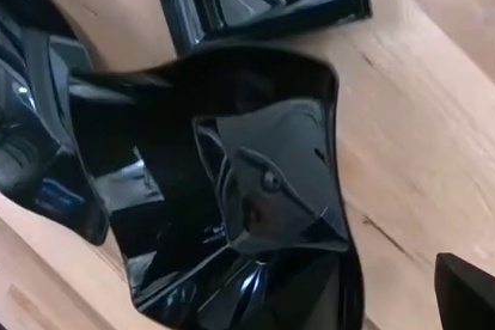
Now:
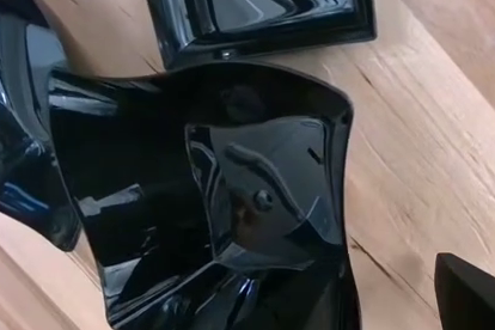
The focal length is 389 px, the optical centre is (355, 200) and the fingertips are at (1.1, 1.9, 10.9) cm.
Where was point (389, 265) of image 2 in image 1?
[398, 236]
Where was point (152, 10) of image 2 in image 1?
[166, 14]
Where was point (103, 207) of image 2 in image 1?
[125, 200]
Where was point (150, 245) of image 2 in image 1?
[166, 236]
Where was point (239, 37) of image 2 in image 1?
[245, 30]
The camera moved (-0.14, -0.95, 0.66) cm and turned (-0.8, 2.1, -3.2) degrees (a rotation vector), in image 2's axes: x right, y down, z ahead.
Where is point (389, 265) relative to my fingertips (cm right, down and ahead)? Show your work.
Match in image 1: (398, 236)
Lens distortion: small
With the camera's turn undone = (398, 236) rotated by (0.8, -2.1, 3.2) degrees = (382, 232)
Shift in y = 232 - 265 = -33 px
Pixels from centre = 232 - 200 = 32 px
Depth = (focal length * move down - pixels from centre * move ahead) / shift = (389 * (-0.95) - 32 * 0.66) / (-33) = (-369.55 - 21.12) / (-33) = -390.67 / (-33) = 11.8 cm
Right of the camera = (x - centre x) * depth / focal length = (389 - 355) * 11.8 / 389 = 1.0 cm
Down from the camera = (y - centre y) * depth / focal length = (265 - 200) * 11.8 / 389 = 2.0 cm
From the fingertips = (right, down, depth) - fingertips = (1.0, 2.0, 11.8) - (1.1, 1.9, 10.9) = (-0.1, 0.1, 0.9) cm
Would the fingertips close on that exact spot? maybe
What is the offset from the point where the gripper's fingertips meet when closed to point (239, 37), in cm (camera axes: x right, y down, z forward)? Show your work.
Match in image 1: (245, 30)
Lens distortion: small
With the camera's turn undone = (245, 30) rotated by (0.8, -2.1, 3.2) degrees = (239, 15)
Shift in y = 15 - 37 = -22 px
Pixels from centre = 15 - 200 = -185 px
Depth = (focal length * move down - pixels from centre * move ahead) / shift = (389 * (-0.95) - (-185) * 0.66) / (-22) = (-369.55 - (-122.1)) / (-22) = -247.45 / (-22) = 11.2 cm
Right of the camera = (x - centre x) * depth / focal length = (239 - 355) * 11.2 / 389 = -3.3 cm
Down from the camera = (y - centre y) * depth / focal length = (37 - 200) * 11.2 / 389 = -4.7 cm
From the fingertips = (right, down, depth) - fingertips = (-3.3, -4.7, 11.2) - (1.1, 1.9, 10.9) = (-4.4, -6.6, 0.3) cm
Would the fingertips close on that exact spot? no
